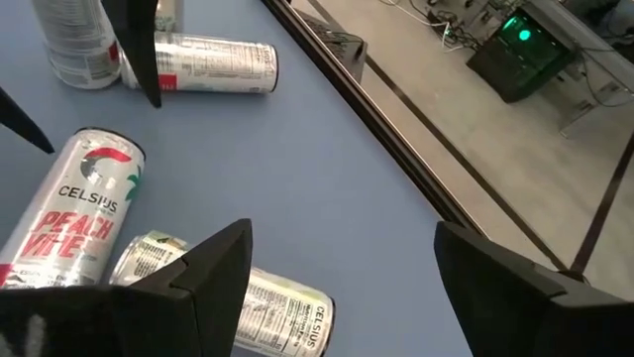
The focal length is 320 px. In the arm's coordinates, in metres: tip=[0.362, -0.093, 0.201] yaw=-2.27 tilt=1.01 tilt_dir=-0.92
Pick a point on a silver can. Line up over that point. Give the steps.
Silver can: pixel (257, 297)
Going straight down, the gripper lands at: (267, 318)
Gap right in the picture ~ -0.010 m
Gap up in the picture ~ 0.014 m
Picture right, in the arm's axes = (cos(yaw), sin(yaw)) = (cos(-2.27), sin(-2.27)) = (-0.644, -0.765)
Picture up, in the arm's axes = (-sin(yaw), cos(yaw)) = (0.765, -0.644)
Move = gap right * picture right + gap up * picture up = -0.010 * (-0.644, -0.765) + 0.014 * (0.765, -0.644) = (0.017, -0.001) m
New position = tip + move = (0.362, -0.093) + (0.017, -0.001) = (0.379, -0.094) m
Length of the move = sqrt(0.017**2 + (-0.001)**2) = 0.017 m
Lined up to begin with (within 0.02 m)? 0.017 < 0.02, so yes
